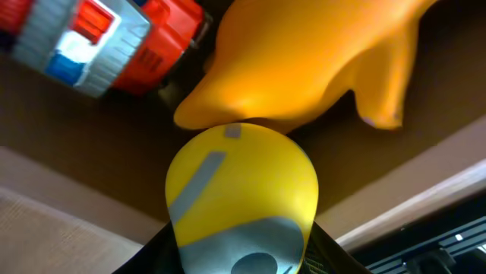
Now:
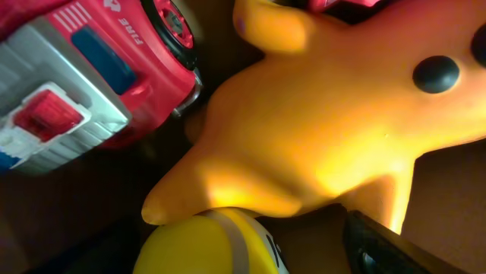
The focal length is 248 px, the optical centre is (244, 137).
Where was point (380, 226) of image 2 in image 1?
on the gripper
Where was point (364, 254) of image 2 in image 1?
on the gripper
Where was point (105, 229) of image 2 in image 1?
on the gripper
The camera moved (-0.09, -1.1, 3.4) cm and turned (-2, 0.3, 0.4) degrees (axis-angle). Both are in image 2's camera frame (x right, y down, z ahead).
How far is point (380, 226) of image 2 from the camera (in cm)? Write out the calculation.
Match in image 1: it moves with the camera, so can't triangulate
Estimated depth ~ 7.8 cm
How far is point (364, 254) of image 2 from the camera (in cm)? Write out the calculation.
Match in image 1: it moves with the camera, so can't triangulate
Estimated depth ~ 8.0 cm
